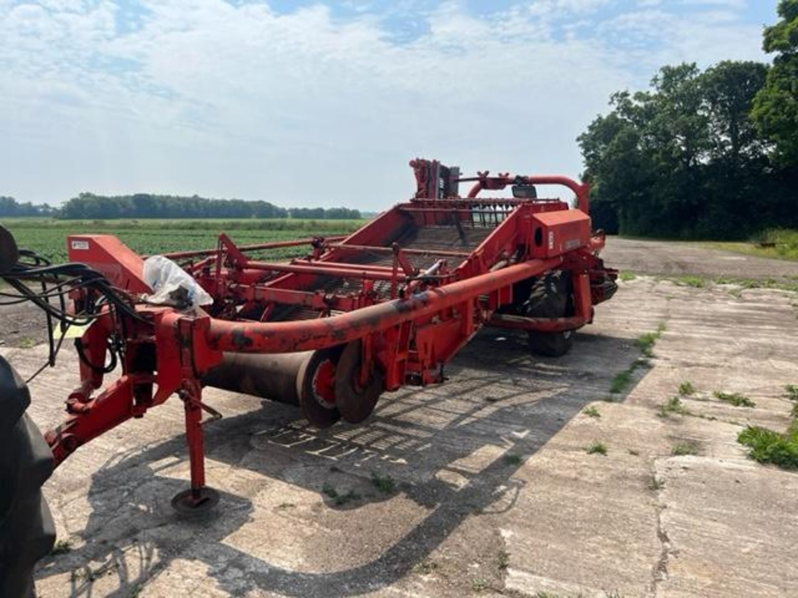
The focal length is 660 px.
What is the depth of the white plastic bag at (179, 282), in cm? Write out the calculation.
Endpoints: (144, 282), (207, 292)
Actual size ≈ 32.3 cm
Size in pixels = √((207 − 144)² + (292 − 282)²) = 64 px
Depth = focal length × actual size / size in pixels = 660 × 32.3 / 64 = 333.1 cm
